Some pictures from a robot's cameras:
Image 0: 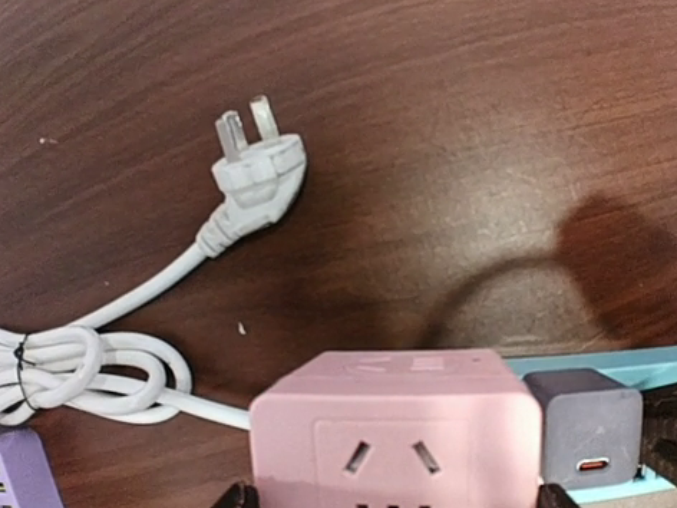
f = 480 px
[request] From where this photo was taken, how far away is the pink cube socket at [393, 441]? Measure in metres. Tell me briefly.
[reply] About 0.088 m.
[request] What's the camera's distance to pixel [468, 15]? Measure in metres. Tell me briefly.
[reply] Roughly 0.186 m from the viewpoint.
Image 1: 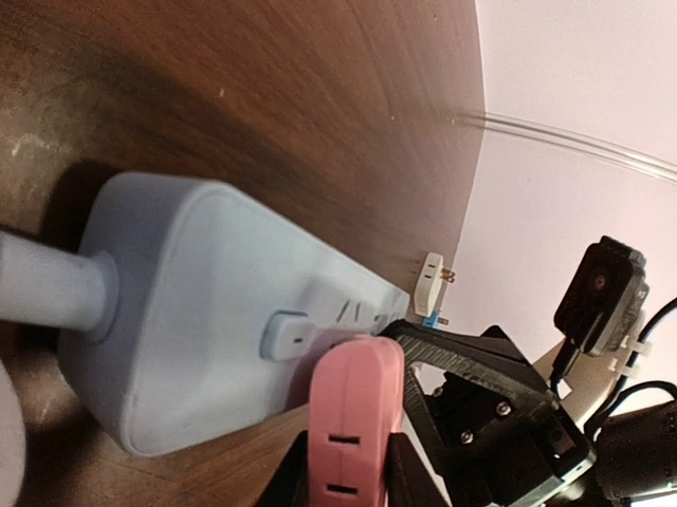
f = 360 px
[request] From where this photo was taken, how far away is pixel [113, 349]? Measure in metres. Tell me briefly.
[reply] Pixel [113, 349] sits about 0.038 m away.
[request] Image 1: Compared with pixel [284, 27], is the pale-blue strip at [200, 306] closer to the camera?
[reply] yep
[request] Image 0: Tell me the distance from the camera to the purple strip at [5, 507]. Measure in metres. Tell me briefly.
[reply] Close to 0.185 m.
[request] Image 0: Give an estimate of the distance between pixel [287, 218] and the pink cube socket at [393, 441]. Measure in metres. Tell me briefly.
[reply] Roughly 0.122 m.
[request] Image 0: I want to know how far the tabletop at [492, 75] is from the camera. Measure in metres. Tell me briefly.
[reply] 0.182 m, roughly.
